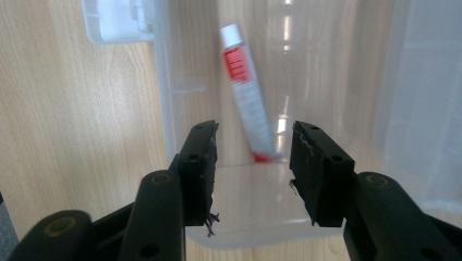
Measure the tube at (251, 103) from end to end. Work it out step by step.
True size ≈ 13.3 cm
Endpoints: (227, 25), (269, 161)
Apparent size = √((269 − 227)² + (161 − 25)²) = 142 px
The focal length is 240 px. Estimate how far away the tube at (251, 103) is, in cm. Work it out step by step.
Depth = focal length × true size ÷ apparent size = 240 × 13.3 ÷ 142 = 22.5 cm
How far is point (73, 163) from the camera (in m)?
0.22
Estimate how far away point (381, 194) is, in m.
0.06
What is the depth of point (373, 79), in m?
0.24
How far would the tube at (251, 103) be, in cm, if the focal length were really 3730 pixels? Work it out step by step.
Depth = focal length × true size ÷ apparent size = 3730 × 13.3 ÷ 142 = 349.4 cm
